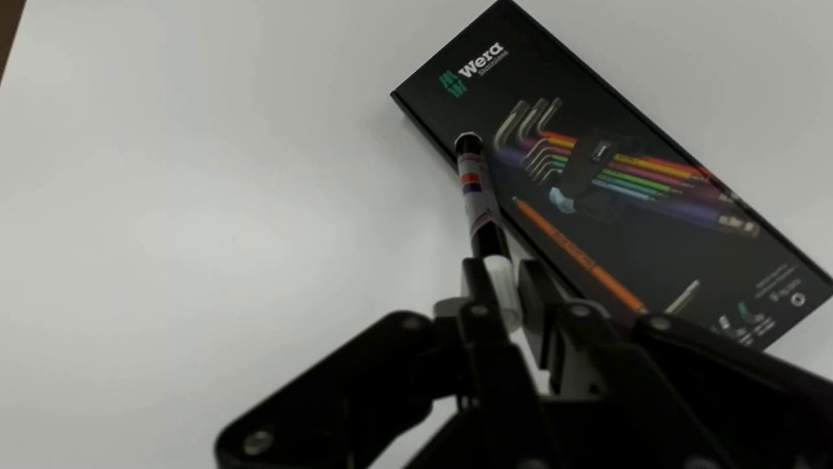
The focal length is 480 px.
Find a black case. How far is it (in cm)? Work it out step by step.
Pixel: (604, 176)
Endpoints: (436, 52), (770, 344)
Size in the image = sqrt((770 - 436)^2 + (344 - 52)^2) = 444 px
Actual size: about 24.2 cm
Distance = focal length * actual size / size in the image = 480 * 24.2 / 444 = 26.2 cm
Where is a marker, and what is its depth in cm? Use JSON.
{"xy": [479, 188], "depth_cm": 22.9}
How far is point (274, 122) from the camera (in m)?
0.371
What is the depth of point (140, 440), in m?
0.335
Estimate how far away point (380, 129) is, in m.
0.347
